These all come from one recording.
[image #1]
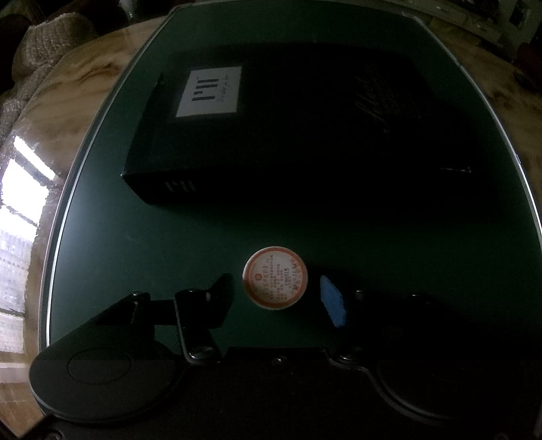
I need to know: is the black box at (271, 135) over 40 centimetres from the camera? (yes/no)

no

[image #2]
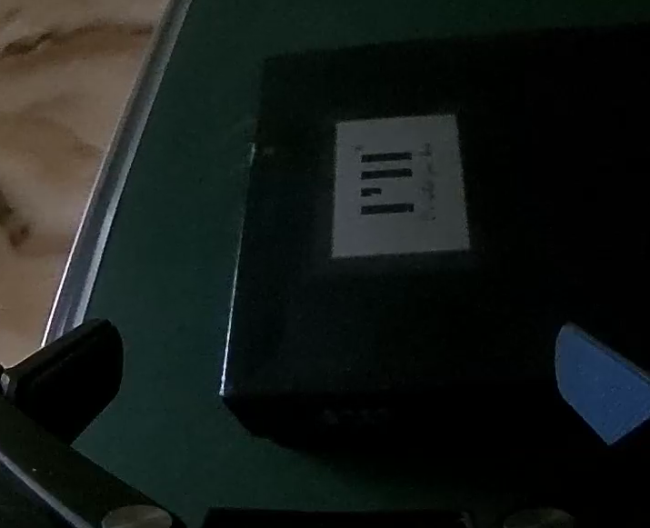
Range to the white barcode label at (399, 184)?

25 centimetres

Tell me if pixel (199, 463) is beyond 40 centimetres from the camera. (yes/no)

no

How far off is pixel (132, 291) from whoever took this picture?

32 centimetres

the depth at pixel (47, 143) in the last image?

40 centimetres

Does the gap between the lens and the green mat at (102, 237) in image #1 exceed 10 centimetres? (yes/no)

yes

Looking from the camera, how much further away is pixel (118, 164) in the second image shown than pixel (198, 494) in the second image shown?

10 centimetres

